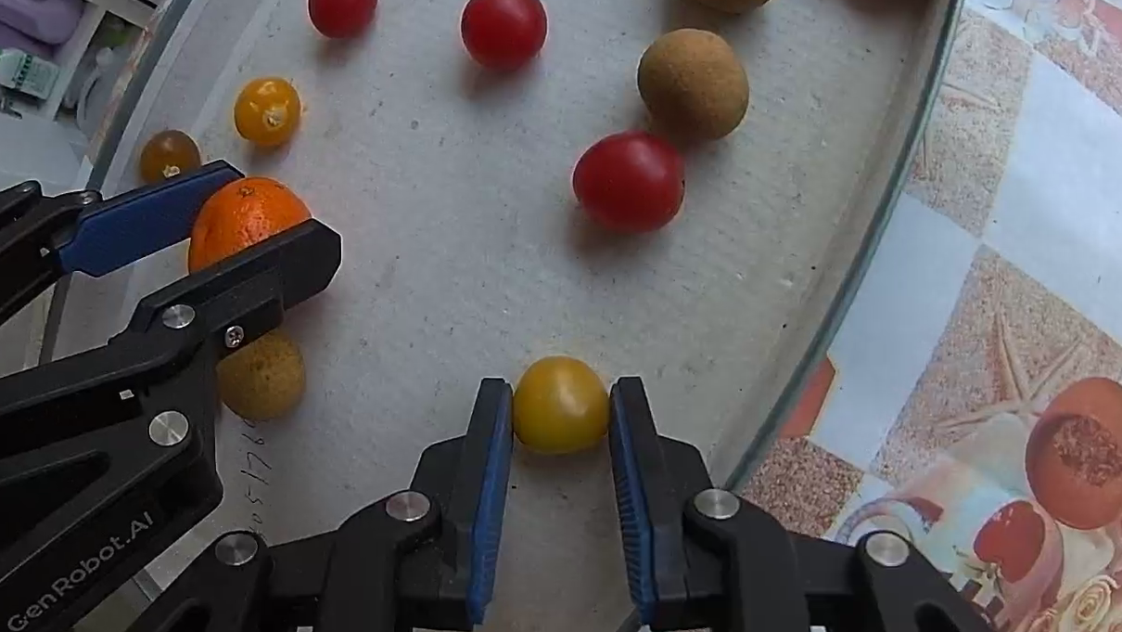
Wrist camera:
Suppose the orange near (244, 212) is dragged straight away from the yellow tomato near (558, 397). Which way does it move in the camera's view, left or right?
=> left
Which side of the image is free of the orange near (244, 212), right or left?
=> right
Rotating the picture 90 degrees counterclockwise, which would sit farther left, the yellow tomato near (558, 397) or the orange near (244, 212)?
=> the orange
